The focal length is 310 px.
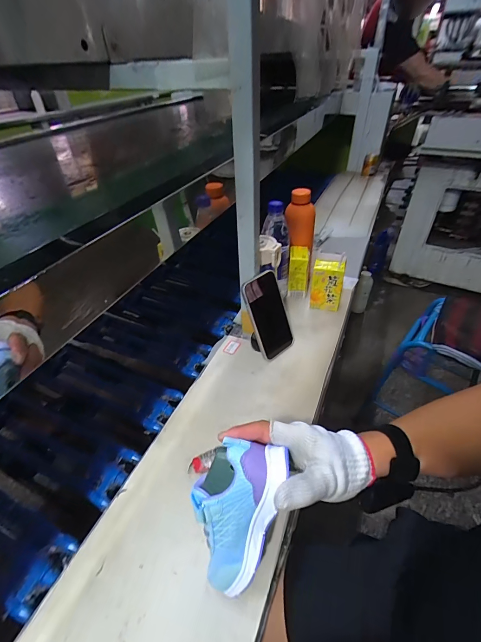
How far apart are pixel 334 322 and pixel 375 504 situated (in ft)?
1.244

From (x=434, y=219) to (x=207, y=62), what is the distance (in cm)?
179.9

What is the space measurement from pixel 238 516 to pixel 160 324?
59.4 cm

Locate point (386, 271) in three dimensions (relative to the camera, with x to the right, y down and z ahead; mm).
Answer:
(935, -315, 1991)

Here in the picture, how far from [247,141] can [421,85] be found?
6.973 ft

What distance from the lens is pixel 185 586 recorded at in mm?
359

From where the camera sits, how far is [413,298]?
6.201ft

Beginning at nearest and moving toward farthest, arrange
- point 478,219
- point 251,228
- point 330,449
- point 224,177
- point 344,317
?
1. point 330,449
2. point 251,228
3. point 344,317
4. point 224,177
5. point 478,219

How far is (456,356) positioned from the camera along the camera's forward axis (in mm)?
909

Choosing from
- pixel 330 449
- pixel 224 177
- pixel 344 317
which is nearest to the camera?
pixel 330 449

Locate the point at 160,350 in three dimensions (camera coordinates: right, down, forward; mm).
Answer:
(-204, 75, 796)

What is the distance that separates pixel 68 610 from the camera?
349 millimetres

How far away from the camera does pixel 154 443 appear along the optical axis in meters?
0.486

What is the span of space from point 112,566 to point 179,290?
60.5cm

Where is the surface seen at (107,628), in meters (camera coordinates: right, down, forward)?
(-0.143, 0.331, 0.336)

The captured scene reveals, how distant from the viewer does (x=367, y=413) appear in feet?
4.686

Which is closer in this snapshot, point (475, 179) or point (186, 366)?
point (186, 366)

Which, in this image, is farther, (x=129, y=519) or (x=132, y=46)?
(x=132, y=46)

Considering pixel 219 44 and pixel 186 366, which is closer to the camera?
pixel 219 44

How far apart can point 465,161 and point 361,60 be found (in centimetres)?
73.8

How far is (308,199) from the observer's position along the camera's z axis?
68.4cm

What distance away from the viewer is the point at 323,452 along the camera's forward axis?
327mm

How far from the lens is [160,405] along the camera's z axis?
0.618 metres
